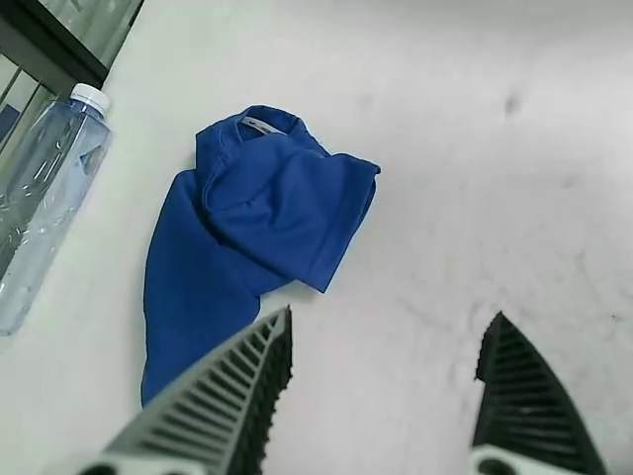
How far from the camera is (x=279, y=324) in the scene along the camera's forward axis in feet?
0.39

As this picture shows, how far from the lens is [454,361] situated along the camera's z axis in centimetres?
29.8

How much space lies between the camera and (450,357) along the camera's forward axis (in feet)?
0.98

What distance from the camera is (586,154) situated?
1.049 ft

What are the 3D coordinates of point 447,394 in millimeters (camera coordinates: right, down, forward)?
(84, 102, 292)

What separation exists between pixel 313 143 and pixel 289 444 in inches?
8.73

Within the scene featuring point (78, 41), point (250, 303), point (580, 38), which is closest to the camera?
point (250, 303)

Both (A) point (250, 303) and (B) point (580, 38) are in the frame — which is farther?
(B) point (580, 38)

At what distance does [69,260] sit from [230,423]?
0.38 meters

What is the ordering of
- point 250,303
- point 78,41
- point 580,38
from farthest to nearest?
point 78,41 > point 580,38 > point 250,303

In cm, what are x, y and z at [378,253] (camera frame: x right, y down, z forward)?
(4.5, 1.2, 33.5)

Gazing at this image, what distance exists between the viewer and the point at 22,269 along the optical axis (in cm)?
38.8

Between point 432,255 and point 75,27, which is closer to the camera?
point 432,255

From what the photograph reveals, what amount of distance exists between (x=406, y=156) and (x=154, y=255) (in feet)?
0.68

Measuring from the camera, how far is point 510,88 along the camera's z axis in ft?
1.15

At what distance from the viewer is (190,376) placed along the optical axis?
0.317ft

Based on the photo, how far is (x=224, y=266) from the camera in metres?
0.31

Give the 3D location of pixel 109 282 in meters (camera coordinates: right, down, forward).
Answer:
(-0.181, 0.039, 0.388)

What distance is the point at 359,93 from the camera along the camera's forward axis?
385mm

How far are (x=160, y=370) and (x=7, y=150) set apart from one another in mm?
260

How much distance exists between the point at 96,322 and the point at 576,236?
1.234 feet

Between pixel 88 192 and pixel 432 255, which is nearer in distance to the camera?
pixel 432 255

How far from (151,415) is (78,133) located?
392 millimetres
